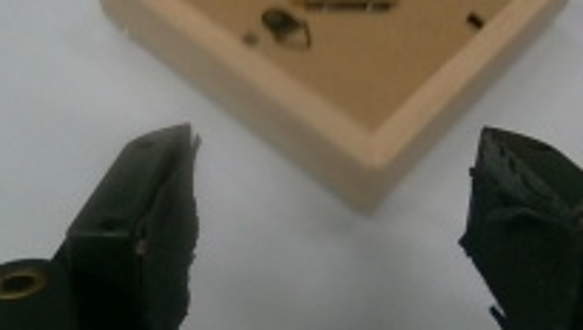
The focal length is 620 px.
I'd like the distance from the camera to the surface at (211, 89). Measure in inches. 7.9 inches.
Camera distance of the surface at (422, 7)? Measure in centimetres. 20.0 centimetres.
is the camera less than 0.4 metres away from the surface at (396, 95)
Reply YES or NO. YES.
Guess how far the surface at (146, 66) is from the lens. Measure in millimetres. 217 millimetres.
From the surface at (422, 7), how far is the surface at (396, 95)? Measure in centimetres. 3.9 centimetres.
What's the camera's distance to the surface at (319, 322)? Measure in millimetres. 169 millimetres.
